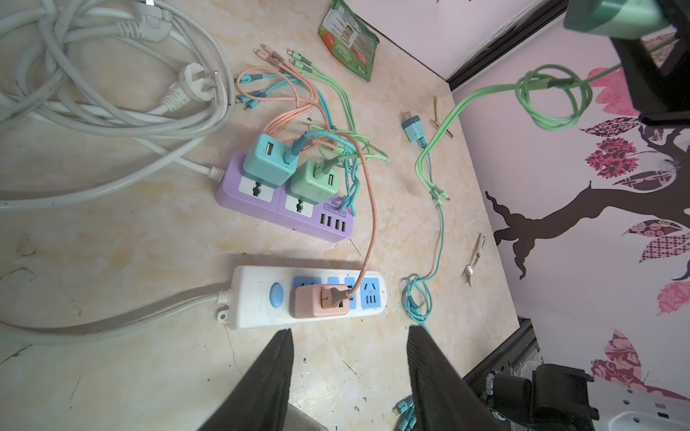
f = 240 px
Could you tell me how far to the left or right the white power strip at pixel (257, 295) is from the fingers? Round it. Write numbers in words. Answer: Left: eight centimetres
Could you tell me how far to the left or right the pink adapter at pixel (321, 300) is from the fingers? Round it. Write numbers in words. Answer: Left: two centimetres
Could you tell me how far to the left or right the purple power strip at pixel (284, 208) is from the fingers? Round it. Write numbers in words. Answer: Left: seven centimetres
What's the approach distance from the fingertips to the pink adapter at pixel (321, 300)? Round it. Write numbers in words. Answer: Nine centimetres
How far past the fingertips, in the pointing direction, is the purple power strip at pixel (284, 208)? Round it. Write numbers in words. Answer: Seventeen centimetres
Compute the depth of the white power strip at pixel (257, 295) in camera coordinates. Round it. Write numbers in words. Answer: Twenty-two centimetres
